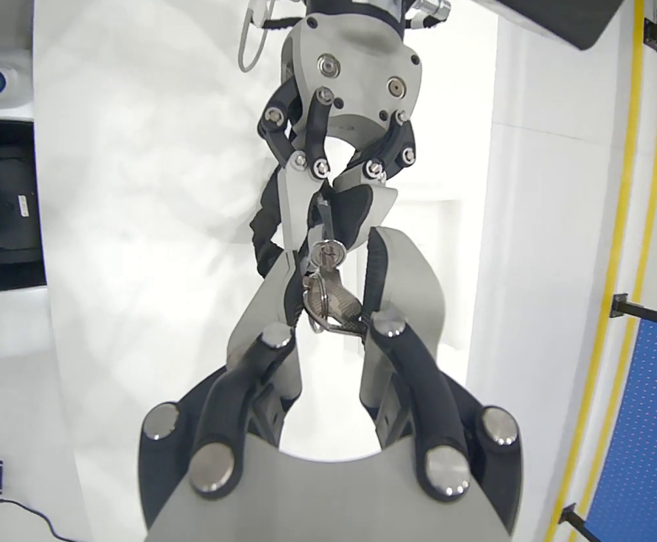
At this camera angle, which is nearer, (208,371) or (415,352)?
(415,352)

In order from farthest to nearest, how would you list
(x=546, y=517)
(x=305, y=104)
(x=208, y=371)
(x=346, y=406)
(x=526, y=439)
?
(x=546, y=517)
(x=526, y=439)
(x=346, y=406)
(x=208, y=371)
(x=305, y=104)

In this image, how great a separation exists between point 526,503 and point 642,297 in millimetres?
1436

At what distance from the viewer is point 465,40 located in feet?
1.406

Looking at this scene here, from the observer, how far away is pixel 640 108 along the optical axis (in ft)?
4.722

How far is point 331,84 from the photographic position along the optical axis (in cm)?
14.9

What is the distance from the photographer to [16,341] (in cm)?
60.5

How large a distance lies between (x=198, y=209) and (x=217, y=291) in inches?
4.16

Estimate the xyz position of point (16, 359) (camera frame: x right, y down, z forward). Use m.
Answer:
(-0.892, 0.254, 0.879)

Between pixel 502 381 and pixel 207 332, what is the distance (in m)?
1.561

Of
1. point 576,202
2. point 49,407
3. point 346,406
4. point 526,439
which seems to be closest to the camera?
point 346,406

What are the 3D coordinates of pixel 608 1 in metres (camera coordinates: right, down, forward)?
(0.081, -0.077, 0.074)

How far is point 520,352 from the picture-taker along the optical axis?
59.24 inches

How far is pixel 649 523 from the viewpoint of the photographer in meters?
1.525

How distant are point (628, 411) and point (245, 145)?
248.8 centimetres

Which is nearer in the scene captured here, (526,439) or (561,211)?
(561,211)

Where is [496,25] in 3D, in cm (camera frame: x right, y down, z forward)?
(25.9, -38.3, 43.5)

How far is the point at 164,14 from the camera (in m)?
0.323

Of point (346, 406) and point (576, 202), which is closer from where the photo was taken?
point (346, 406)

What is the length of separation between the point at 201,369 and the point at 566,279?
1.755 m

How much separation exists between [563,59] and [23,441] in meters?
2.468

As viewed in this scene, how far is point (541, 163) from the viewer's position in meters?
1.293

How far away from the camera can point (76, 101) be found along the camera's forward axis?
318 mm
